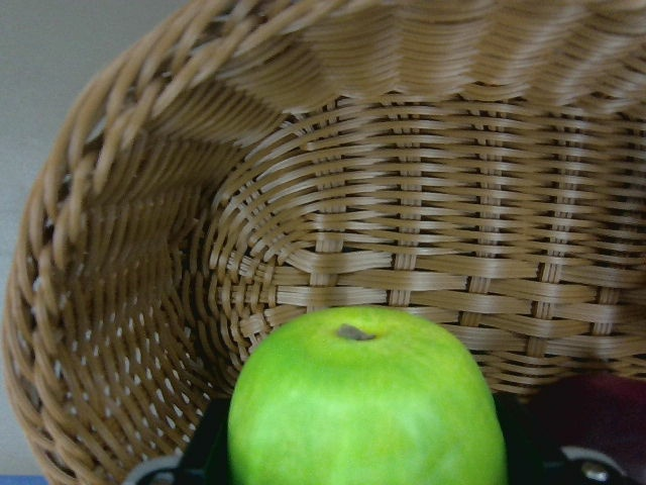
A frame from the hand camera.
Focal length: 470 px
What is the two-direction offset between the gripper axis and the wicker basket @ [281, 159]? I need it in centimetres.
Left: 2.9cm and up: 8.7cm
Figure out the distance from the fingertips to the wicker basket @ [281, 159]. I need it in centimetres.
9.8cm
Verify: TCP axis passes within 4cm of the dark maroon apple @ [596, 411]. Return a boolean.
False
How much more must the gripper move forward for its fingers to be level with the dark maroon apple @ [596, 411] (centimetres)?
2.2cm
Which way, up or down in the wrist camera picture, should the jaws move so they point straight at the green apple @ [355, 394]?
Up
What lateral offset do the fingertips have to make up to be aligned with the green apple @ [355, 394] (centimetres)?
Left: 0.4cm
